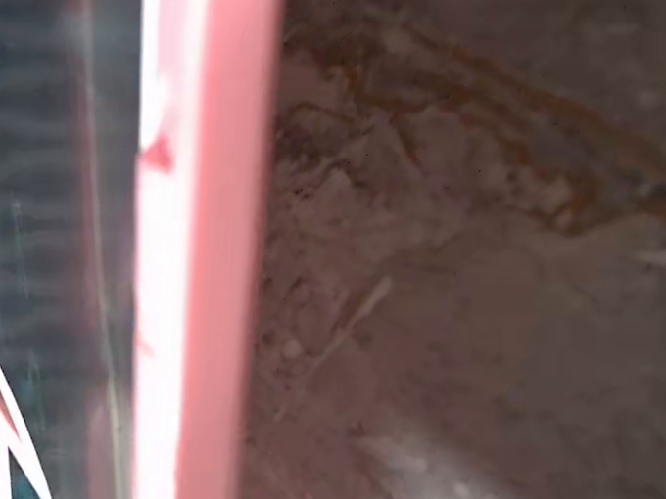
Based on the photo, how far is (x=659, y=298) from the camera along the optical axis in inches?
3.48

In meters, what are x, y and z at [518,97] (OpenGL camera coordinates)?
(0.023, 0.019, -0.094)

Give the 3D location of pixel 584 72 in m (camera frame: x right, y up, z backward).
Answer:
(0.028, 0.020, -0.088)

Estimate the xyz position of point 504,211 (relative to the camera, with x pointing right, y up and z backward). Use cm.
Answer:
(2.2, 0.5, -9.9)

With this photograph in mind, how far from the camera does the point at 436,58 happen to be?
3.97 inches

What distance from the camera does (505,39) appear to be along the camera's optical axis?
9.4 cm

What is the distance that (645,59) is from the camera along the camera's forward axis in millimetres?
84

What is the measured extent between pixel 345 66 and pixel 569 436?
60mm

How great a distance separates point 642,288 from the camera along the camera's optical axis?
3.52 inches

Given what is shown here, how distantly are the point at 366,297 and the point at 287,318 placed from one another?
0.87 inches

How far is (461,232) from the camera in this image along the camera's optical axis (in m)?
0.104

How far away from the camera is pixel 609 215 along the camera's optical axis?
9.0 cm

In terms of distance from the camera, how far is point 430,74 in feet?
0.334

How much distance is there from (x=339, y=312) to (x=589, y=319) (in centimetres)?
4.3

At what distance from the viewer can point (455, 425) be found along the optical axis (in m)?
0.111
